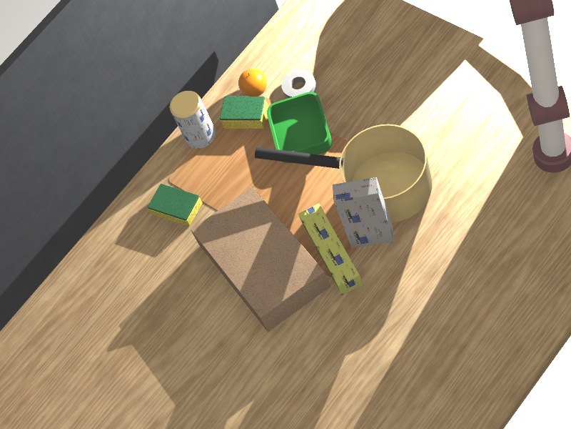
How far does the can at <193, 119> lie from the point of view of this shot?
2.96 metres
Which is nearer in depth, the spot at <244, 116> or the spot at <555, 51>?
the spot at <244, 116>
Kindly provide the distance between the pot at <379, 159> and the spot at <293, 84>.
0.28 metres
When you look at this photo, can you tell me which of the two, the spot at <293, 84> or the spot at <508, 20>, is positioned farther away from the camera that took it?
the spot at <508, 20>
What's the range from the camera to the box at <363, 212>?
2.74 metres
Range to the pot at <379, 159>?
2.94 metres
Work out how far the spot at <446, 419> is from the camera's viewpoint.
2.63 metres
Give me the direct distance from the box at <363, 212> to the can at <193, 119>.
0.44 metres
